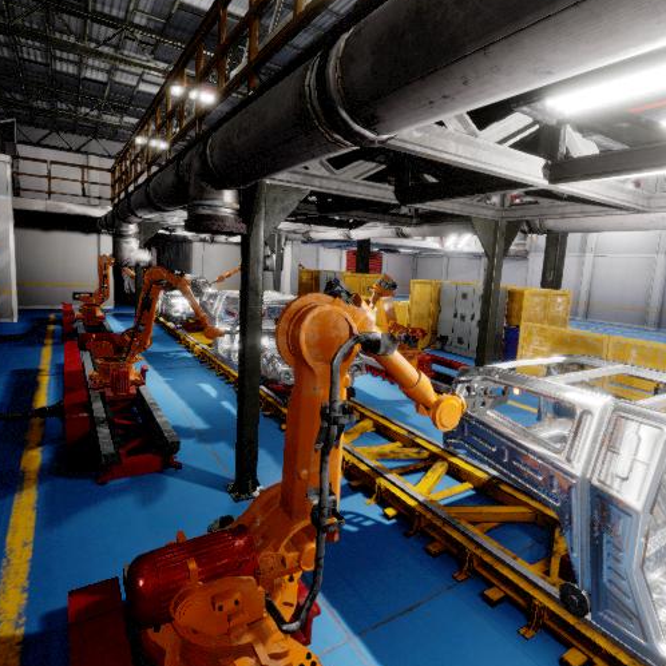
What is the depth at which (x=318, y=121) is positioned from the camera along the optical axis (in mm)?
2128

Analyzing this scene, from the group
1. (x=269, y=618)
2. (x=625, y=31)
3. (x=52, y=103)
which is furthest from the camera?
(x=52, y=103)

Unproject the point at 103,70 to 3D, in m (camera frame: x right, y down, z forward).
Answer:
(-8.44, -9.72, 15.79)

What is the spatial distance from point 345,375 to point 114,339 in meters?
6.24

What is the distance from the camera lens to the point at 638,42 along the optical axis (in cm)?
107

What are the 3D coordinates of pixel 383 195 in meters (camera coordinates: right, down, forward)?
(0.62, -1.70, 5.22)

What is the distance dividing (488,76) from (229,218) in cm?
311

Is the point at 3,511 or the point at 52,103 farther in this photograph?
the point at 52,103

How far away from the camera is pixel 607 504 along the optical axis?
2.54 m

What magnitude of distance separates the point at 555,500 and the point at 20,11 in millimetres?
17357

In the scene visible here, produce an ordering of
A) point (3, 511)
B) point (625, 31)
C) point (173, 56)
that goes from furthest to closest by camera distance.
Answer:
point (173, 56), point (3, 511), point (625, 31)

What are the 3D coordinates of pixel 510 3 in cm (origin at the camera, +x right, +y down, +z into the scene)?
(50, -92, 116)

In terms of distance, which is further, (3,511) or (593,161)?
(3,511)

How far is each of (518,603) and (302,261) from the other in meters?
31.3

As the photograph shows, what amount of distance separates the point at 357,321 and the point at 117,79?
63.4 ft

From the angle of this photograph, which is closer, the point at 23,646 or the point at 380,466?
the point at 23,646

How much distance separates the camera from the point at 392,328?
945cm

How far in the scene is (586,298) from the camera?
26093 millimetres

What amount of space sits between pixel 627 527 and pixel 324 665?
82.3 inches

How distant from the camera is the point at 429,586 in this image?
141 inches

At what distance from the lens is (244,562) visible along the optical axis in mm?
2088

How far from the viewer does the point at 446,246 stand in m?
24.9

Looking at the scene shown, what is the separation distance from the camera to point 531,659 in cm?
295
